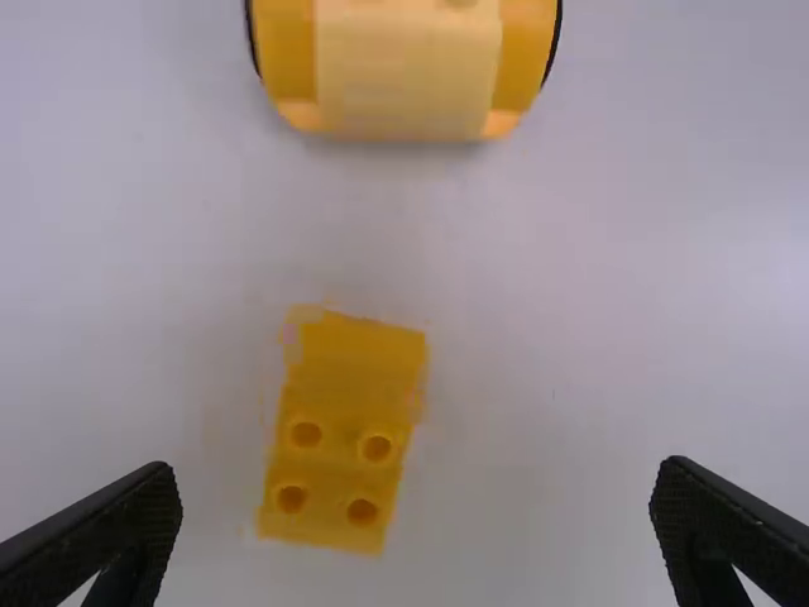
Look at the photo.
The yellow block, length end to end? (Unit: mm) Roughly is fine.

55mm

